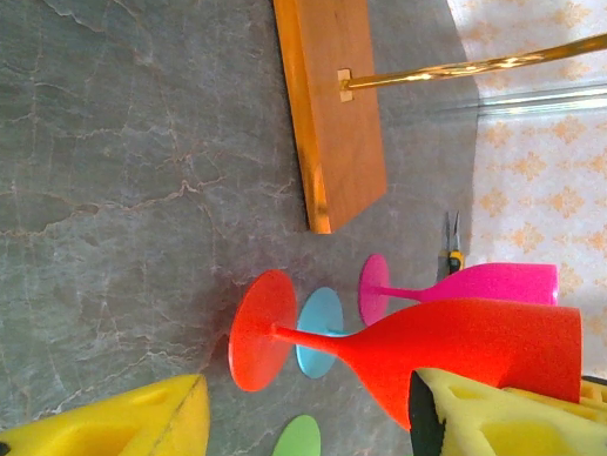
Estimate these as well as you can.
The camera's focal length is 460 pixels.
Prompt: How far is pixel [51, 113] from where the picture was taken? Give it in mm. Digits only.
Response: 190

Prompt: Range to pixel [466, 329]? Give it in mm. Digits only.
Response: 205

Prompt: Is it more than 1000 millimeters from the camera to pixel [450, 174]? (yes/no)
Response: no

Prompt: How far is pixel [375, 279] from pixel [600, 169]? Give it in mm. Digits only.
Response: 582

Prompt: Range to pixel [375, 279]? Give it in mm. Digits only.
Response: 476

Prompt: depth of pixel [403, 201]
Give it in mm. Digits only.
Response: 550

Prompt: From where this photo was taken, how far away is pixel [600, 169]? Give it in mm. Digits only.
Response: 808

Prompt: What's the camera depth reading for pixel [417, 37]? Give it in mm. Digits only.
Response: 577

